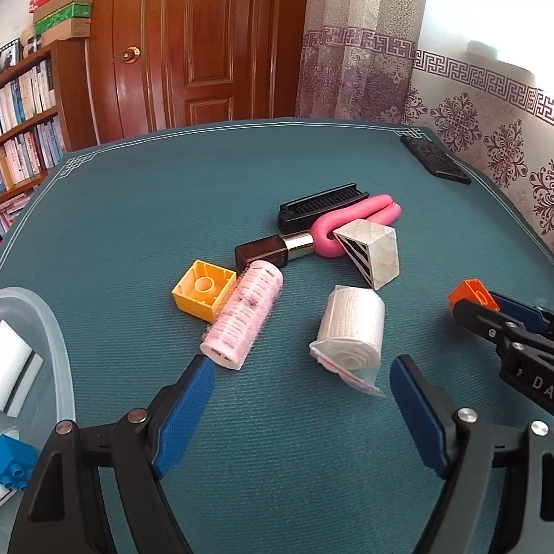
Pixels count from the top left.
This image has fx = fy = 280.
To drag the wooden wedge away from the centre of the photo, which way should it be pulled, left or right?

right

If the robot exchanged the positions of the pink foam curler and the yellow brick at [202, 290], would the pink foam curler appear on the right or left of the yellow brick at [202, 290]?

left

Pushing the pink hair roller in a straight line until it touches the bagged white bandage roll: which way does the pink hair roller travel in the camera's view, left or right?

right

If the wooden wedge gets towed away from the middle of the image, which side goes first, left or right?

right

With view-space z negative in front of the camera, would the pink foam curler or the bagged white bandage roll have a z of smaller magnitude? Answer the pink foam curler or the bagged white bandage roll.

the bagged white bandage roll

